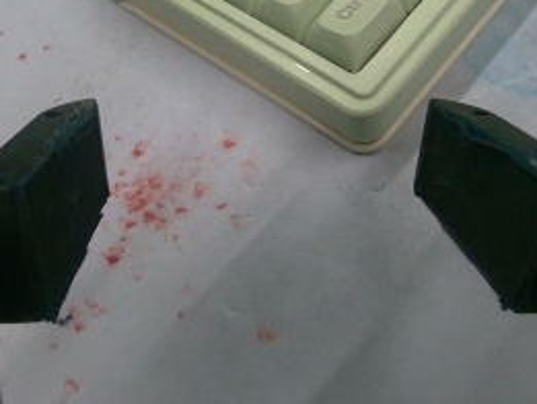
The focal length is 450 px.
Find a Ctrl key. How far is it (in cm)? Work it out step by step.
Position in the image: (359, 21)
Edge pixels: (332, 4), (378, 46)
Span in pixels = √((378 - 332)² + (46 - 4)²) = 62 px
Actual span ≈ 1.6 cm
Distance from the camera = focal length × actual span / span in pixels = 450 × 1.6 / 62 = 11.6 cm
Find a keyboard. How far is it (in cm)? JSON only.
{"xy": [334, 3], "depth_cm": 11.8}
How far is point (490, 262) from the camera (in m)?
0.08
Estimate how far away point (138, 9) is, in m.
0.18
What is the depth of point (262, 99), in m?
0.15
